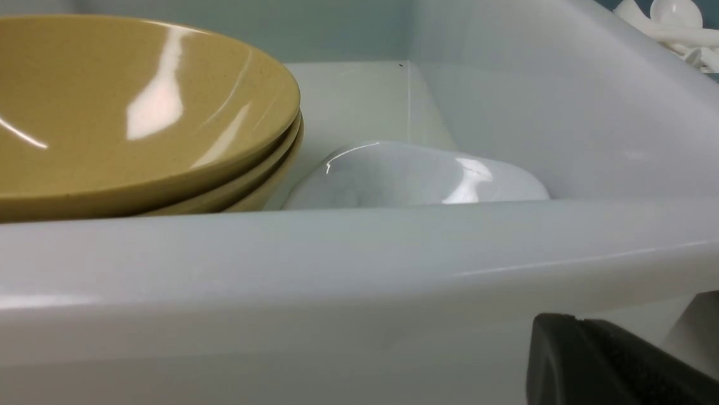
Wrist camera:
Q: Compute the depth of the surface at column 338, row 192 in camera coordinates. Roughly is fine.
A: 0.31 m
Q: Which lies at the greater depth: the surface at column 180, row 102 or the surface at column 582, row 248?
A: The surface at column 180, row 102
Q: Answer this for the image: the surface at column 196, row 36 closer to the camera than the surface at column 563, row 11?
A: No
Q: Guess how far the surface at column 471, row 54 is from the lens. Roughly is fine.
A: 0.41 m
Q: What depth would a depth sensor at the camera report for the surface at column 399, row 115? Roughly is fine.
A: 0.48 m
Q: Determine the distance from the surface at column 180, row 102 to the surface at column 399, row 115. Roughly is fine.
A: 0.20 m
